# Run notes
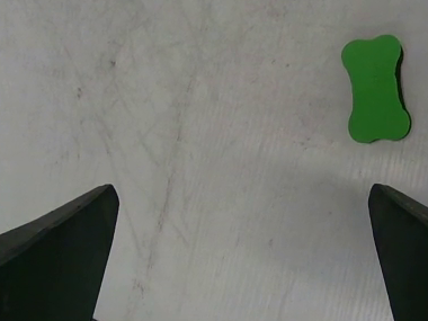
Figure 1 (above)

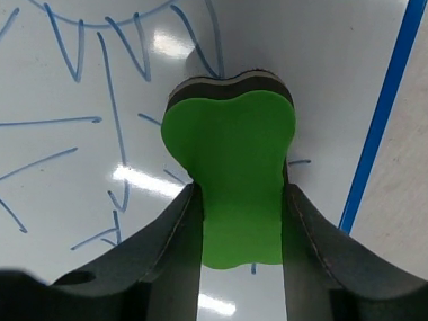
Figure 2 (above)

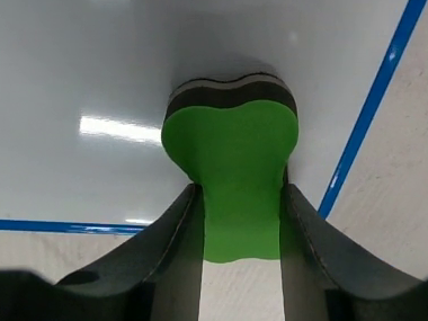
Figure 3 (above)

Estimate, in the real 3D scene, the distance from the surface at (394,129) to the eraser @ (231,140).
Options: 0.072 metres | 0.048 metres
0.072 metres

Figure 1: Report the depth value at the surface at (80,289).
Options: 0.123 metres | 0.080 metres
0.123 metres

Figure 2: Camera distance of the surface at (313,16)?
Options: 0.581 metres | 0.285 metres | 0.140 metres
0.140 metres

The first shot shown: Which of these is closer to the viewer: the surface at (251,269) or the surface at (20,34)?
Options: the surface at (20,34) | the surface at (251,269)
the surface at (251,269)

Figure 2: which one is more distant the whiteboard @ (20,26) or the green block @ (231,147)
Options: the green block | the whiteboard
the whiteboard

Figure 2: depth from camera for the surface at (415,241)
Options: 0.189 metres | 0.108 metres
0.189 metres

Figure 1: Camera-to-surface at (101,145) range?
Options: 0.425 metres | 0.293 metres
0.425 metres

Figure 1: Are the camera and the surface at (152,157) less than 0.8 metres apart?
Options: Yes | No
Yes

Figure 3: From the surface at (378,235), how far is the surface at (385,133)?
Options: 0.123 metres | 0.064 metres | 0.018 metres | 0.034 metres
0.064 metres

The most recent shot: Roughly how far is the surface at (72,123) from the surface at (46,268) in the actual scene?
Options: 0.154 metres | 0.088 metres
0.088 metres

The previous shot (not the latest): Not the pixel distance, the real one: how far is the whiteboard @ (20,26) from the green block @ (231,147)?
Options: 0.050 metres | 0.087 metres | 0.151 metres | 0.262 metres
0.087 metres

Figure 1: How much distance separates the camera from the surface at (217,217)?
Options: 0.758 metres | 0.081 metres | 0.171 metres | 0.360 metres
0.360 metres

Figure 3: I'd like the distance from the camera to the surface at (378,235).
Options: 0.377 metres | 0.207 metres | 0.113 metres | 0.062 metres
0.207 metres

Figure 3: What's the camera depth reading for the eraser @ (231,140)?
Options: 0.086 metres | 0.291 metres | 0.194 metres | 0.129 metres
0.129 metres

